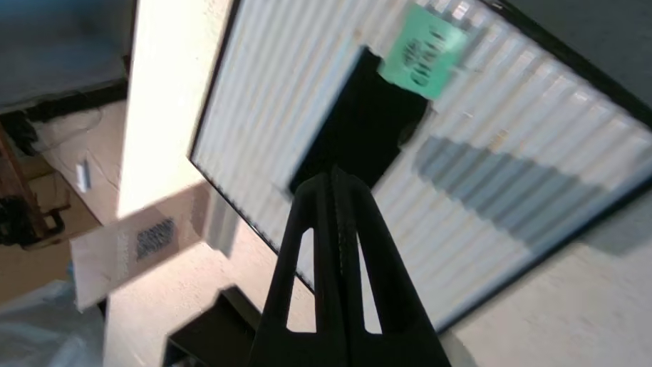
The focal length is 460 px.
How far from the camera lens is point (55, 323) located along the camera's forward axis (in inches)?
36.46

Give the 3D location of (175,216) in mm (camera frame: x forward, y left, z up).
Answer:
(444, 148, -32)

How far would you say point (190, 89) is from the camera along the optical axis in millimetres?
428

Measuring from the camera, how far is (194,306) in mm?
609

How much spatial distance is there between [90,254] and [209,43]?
0.208m

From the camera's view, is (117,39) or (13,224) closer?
(13,224)

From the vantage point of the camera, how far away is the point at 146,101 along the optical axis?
485mm

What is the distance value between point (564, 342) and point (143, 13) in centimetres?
43.8

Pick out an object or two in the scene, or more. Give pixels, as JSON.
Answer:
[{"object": "green tag", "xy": [421, 51]}]

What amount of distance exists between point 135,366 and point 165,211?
1.939ft

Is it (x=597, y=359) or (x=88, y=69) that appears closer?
(x=597, y=359)

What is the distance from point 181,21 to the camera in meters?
0.402

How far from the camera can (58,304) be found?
3.095ft

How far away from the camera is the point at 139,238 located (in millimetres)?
420

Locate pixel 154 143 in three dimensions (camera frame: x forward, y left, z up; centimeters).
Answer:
(51.0, 19.3, 4.5)

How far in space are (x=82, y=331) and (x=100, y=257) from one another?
69.5 centimetres

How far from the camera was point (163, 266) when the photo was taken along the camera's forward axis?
2.034 feet

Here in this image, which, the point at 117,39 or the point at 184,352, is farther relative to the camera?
the point at 117,39
